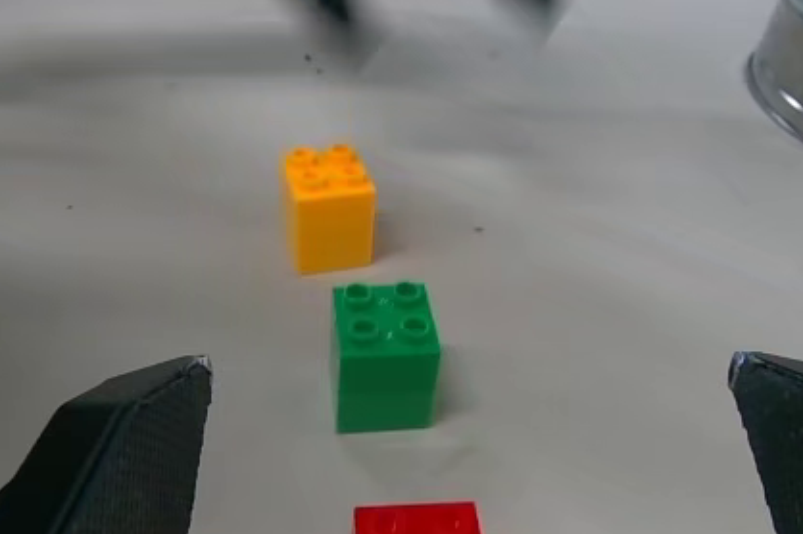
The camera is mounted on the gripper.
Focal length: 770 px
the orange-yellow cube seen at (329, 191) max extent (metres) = 0.047
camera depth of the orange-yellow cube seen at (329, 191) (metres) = 0.280
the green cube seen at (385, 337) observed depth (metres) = 0.230
